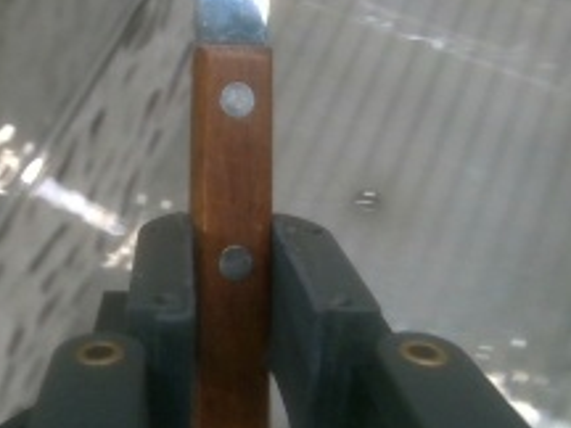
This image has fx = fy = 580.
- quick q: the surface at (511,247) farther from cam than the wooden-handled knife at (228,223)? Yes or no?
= yes
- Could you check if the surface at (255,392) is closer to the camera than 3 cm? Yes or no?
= no
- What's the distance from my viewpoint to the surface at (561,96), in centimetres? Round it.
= 24
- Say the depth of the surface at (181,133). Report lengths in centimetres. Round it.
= 22
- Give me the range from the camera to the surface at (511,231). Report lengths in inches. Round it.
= 8
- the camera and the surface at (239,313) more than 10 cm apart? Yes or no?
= no
